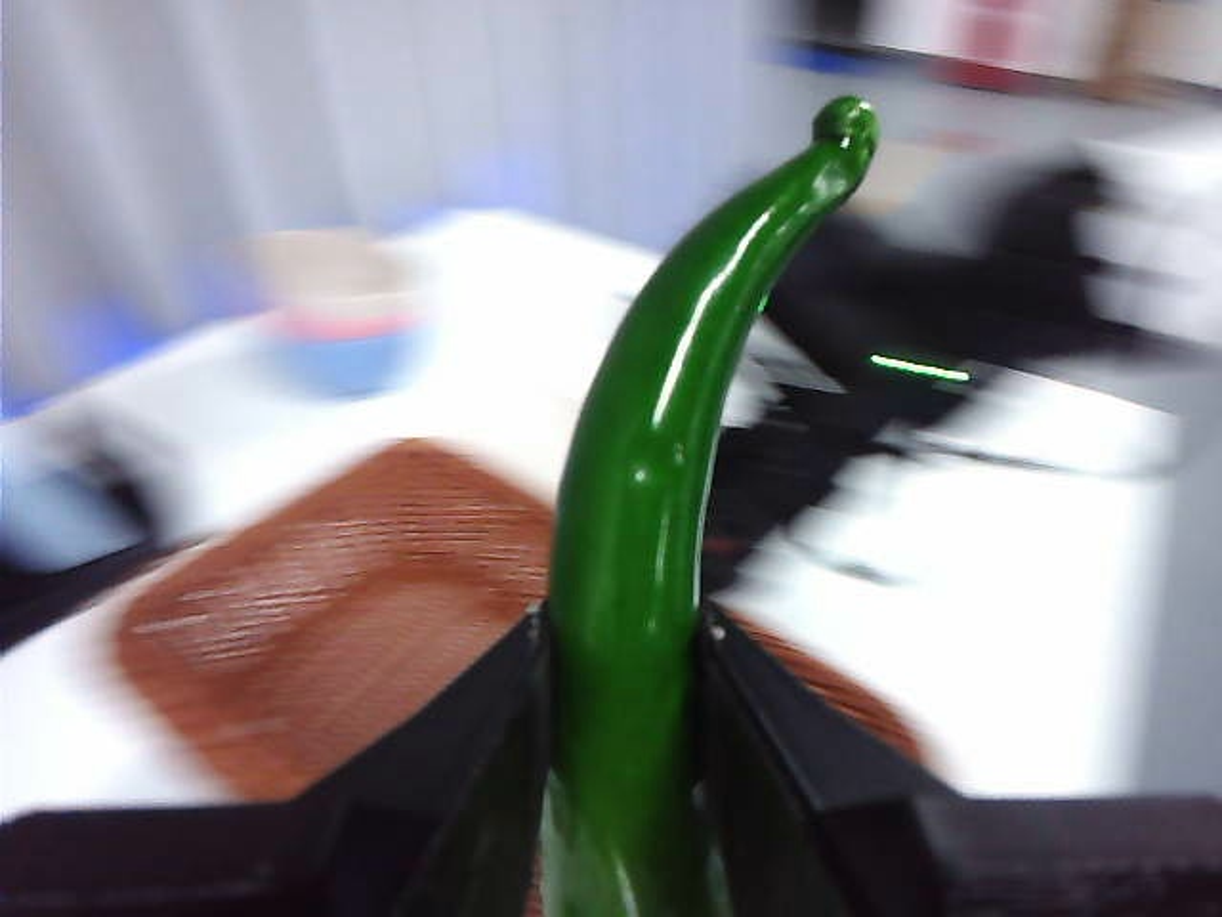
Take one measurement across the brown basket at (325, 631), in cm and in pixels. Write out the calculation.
Physical size ≈ 22.1 cm
Edges: (172, 725), (520, 493)
Size in the image = sqrt((520 - 172)^2 + (725 - 493)^2) = 418 px
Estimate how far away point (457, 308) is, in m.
0.915
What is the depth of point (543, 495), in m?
0.537
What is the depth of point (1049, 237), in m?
0.316
